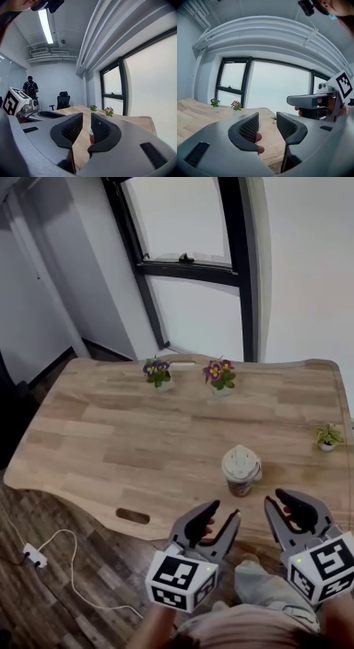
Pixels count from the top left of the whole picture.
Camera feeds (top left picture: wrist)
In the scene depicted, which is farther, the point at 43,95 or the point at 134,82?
the point at 43,95

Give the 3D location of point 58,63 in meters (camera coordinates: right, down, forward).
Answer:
(-1.657, -1.399, 2.491)

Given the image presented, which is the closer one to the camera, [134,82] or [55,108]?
[134,82]

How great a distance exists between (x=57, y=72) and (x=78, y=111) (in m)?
2.487

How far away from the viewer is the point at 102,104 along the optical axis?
1832 mm

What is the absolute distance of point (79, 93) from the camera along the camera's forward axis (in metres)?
2.754

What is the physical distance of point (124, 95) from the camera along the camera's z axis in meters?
0.945

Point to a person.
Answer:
(29,87)

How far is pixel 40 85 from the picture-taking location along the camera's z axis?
211.4cm

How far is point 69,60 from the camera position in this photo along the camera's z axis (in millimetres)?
2678

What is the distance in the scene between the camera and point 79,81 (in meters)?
2.802

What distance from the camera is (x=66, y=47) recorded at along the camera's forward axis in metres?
2.141

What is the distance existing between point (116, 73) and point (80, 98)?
7.075ft

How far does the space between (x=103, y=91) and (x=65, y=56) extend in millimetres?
2425

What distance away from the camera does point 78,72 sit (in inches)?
100.14

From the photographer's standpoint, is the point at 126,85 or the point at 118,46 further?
the point at 126,85

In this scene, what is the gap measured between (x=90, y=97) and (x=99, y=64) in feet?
4.596

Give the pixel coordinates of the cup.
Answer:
[91,134]

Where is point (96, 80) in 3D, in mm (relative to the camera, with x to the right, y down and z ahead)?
(275, -298, 1812)
